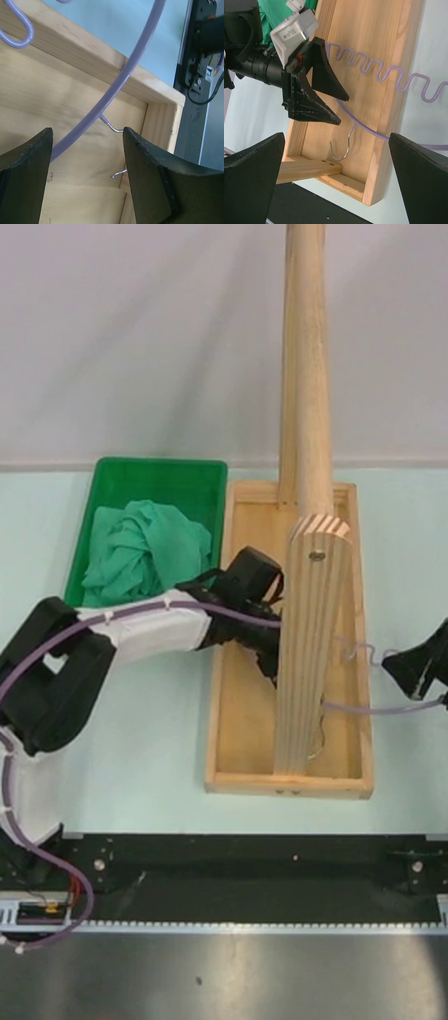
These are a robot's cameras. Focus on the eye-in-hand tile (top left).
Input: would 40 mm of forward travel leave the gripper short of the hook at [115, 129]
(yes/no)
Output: Yes.
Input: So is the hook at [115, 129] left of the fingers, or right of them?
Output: right
